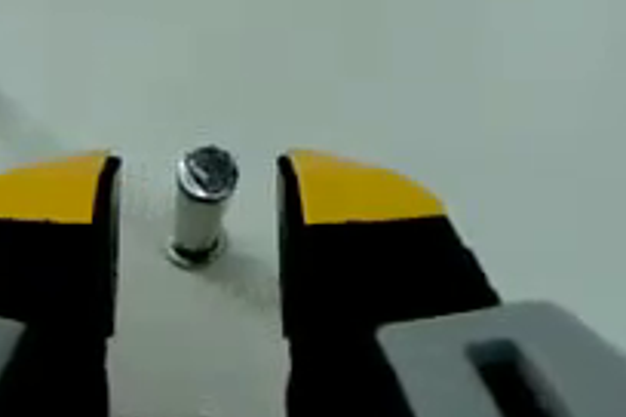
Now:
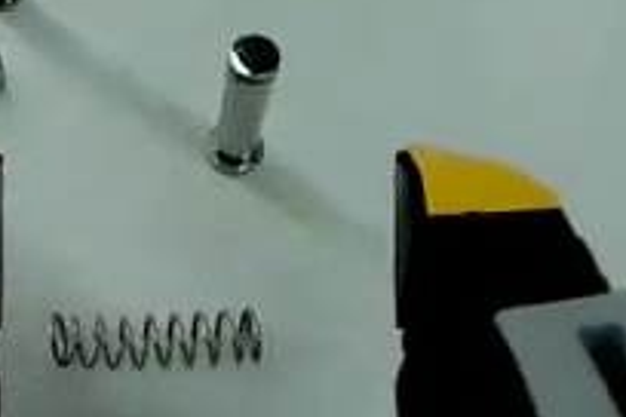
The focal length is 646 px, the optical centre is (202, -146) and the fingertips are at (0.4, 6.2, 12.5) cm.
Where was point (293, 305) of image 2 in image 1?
[252, 406]
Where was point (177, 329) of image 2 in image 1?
out of view
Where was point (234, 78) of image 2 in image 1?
[187, 196]
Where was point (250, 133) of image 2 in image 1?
[208, 231]
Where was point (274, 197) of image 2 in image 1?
[235, 289]
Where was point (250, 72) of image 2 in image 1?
[204, 191]
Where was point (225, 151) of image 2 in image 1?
[182, 245]
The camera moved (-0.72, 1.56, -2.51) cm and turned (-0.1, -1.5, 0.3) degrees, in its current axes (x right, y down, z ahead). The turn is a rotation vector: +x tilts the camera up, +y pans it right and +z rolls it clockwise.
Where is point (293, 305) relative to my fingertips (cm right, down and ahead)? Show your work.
Match in image 1: (252, 406)
Lens distortion: too large to triangulate
Depth by eye ≈ 14.0 cm
Right of the camera ≈ 2.4 cm
Down from the camera ≈ 12.0 cm
From the fingertips = (right, down, depth) - fingertips = (2.4, 12.0, 14.0) - (0.4, 6.2, 12.5) = (2.0, 5.8, 1.5) cm
Between the fingers? no
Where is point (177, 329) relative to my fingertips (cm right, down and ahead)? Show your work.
Match in image 1: out of view, so can't triangulate
Depth by eye ≈ 13.3 cm
Right of the camera ≈ -0.6 cm
Down from the camera ≈ 12.2 cm
From the fingertips = (right, down, depth) - fingertips = (-0.6, 12.2, 13.3) - (0.4, 6.2, 12.5) = (-1.0, 6.0, 0.8) cm
Between the fingers? no
